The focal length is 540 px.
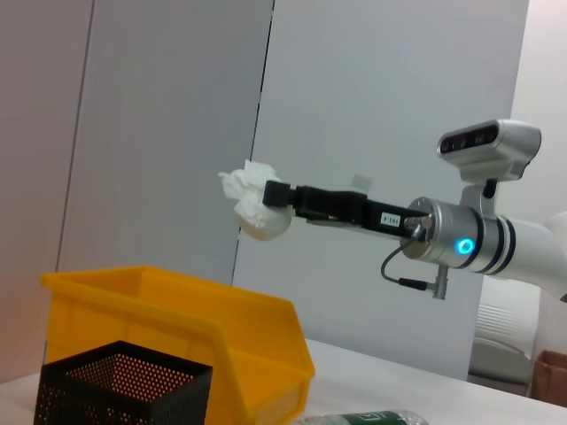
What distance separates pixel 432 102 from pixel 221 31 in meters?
0.338

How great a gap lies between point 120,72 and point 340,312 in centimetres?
50.5

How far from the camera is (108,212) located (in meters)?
0.621

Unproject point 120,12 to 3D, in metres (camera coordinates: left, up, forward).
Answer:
(0.171, 0.221, 0.593)

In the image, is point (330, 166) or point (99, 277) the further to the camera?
point (330, 166)

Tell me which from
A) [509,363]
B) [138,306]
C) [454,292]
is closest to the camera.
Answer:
[138,306]

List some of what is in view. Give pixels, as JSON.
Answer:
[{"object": "paper ball", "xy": [258, 203]}, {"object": "bin", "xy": [221, 328]}]

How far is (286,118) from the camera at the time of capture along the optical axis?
91.9cm

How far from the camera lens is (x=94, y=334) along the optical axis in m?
0.452

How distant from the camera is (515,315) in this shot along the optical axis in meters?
2.448

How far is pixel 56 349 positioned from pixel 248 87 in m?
0.550

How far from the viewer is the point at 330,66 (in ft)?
2.935

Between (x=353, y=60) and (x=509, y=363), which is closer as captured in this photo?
(x=353, y=60)

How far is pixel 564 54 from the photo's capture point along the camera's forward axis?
224.1 centimetres

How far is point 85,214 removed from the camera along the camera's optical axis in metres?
0.588

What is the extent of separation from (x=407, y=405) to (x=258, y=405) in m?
0.283

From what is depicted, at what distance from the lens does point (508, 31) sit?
807 mm

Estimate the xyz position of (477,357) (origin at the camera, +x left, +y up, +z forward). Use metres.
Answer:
(-0.889, -0.633, 2.419)
